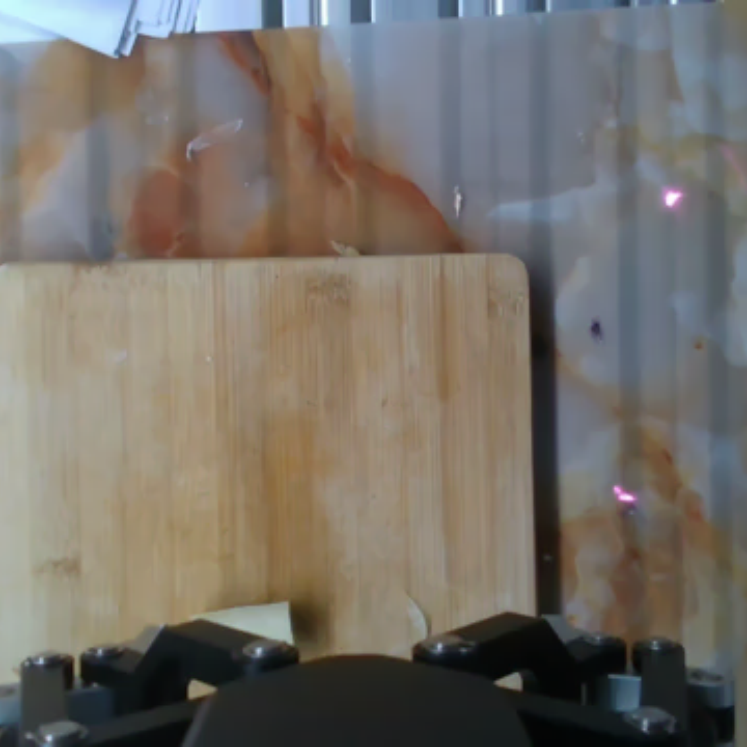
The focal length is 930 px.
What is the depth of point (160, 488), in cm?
40.6
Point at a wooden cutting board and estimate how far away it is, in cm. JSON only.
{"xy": [258, 411], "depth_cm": 40.7}
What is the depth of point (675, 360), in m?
0.429
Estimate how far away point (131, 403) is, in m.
0.406
